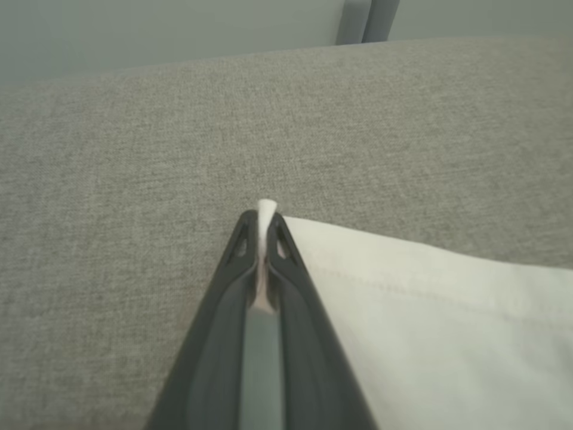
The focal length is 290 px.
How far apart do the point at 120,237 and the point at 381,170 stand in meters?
0.09

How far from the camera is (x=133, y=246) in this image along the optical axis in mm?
88

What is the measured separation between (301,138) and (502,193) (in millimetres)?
73

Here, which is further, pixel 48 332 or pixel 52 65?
pixel 52 65

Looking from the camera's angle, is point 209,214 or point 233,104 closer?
point 209,214

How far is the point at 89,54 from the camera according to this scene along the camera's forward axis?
1.142 ft

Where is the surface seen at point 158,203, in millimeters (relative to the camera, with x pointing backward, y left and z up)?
(-96, 44, 4)

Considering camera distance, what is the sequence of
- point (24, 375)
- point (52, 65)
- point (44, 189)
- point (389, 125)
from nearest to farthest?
point (24, 375) < point (44, 189) < point (389, 125) < point (52, 65)

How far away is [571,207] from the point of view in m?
0.11

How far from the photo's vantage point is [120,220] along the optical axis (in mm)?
92

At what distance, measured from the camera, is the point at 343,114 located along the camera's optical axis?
122 millimetres

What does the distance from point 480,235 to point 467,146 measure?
3.7 centimetres

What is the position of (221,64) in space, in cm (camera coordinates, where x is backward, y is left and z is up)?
(-13.6, 3.1, 7.4)

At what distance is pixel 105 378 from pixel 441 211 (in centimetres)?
11.4

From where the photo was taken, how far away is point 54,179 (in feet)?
0.32

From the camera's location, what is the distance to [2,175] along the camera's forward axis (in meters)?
0.10

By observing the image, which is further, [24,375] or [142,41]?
[142,41]

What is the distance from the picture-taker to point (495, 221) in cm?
10.4

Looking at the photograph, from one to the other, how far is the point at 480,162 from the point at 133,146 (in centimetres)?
13.2

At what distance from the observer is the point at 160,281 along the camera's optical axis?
0.277 feet

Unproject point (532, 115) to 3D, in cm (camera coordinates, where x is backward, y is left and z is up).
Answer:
(-13.0, -10.4, 4.2)

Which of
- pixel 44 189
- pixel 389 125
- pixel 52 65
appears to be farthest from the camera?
pixel 52 65

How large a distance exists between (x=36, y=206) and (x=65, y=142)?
0.03 m
